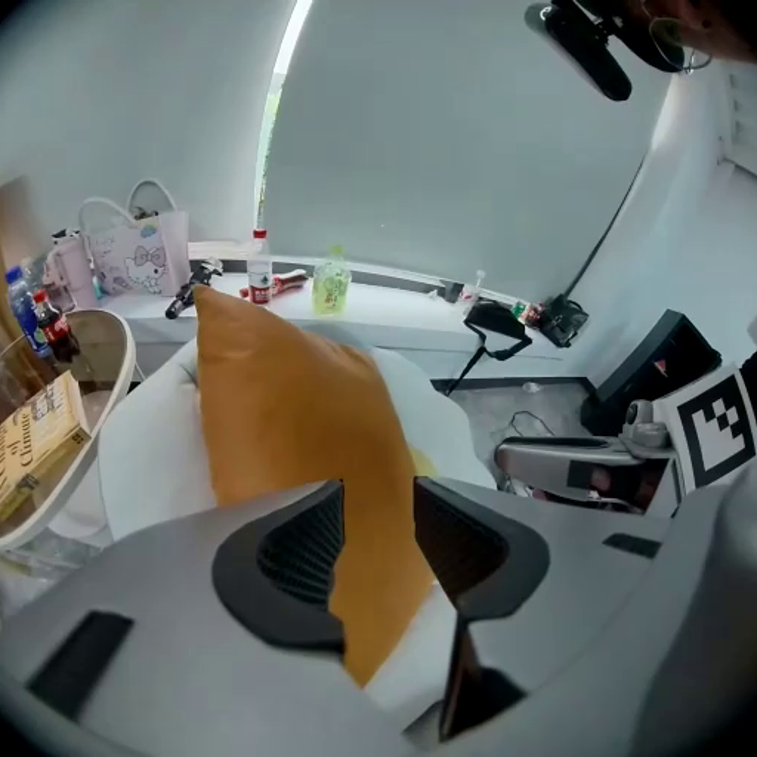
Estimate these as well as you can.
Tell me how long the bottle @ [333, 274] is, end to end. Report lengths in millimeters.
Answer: Maybe 188 mm.
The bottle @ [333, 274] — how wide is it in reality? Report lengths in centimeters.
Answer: Around 10.4 cm, I'd say.
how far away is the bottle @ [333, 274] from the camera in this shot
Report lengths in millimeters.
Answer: Looks like 570 mm.
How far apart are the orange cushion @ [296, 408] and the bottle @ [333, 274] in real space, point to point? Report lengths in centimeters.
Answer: Somewhere around 45.9 cm.
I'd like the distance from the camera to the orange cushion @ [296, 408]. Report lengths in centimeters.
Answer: Depth: 23.0 cm.
